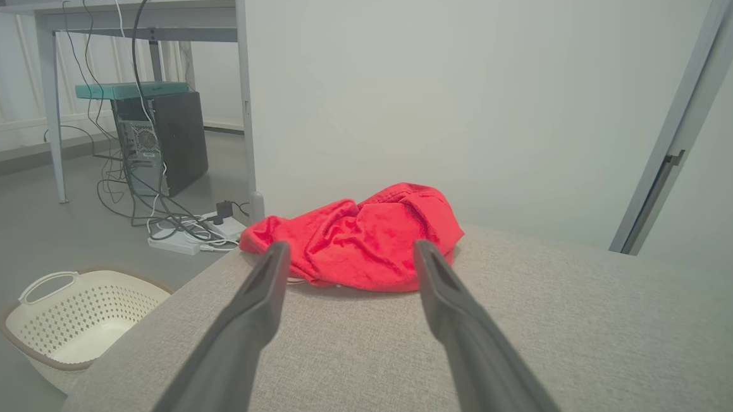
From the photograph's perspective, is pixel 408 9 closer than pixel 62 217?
Yes

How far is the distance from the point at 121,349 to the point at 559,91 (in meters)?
0.85

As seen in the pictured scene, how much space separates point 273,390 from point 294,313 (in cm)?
8.0

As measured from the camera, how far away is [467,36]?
68.7cm

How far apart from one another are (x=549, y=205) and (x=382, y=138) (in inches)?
17.21

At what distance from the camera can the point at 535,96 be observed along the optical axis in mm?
692

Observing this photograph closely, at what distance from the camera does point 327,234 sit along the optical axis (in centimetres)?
36.4

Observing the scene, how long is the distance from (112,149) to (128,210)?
110.5 cm

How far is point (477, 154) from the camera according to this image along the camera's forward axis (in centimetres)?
76.4

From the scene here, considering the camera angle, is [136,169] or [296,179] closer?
[296,179]

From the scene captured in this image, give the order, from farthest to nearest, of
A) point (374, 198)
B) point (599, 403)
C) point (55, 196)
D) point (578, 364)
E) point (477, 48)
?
point (55, 196)
point (477, 48)
point (374, 198)
point (578, 364)
point (599, 403)

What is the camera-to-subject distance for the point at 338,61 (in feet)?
2.54

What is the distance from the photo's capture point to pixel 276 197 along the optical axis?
96.6 cm

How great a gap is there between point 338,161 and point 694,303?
733 mm

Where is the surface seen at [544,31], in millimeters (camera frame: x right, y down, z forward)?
(358, -351, 649)

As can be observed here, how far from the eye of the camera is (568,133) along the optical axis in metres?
0.70

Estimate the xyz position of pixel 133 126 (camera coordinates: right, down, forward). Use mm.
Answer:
(-1062, -364, 1386)

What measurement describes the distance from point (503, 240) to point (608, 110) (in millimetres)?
431

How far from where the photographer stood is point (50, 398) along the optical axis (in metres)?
0.54

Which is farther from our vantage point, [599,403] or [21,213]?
[21,213]

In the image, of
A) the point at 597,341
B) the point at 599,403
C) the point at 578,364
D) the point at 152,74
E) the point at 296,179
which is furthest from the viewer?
the point at 152,74

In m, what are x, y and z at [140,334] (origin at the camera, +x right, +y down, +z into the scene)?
(-0.223, 0.127, 0.286)

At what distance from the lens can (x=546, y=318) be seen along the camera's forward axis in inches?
11.97
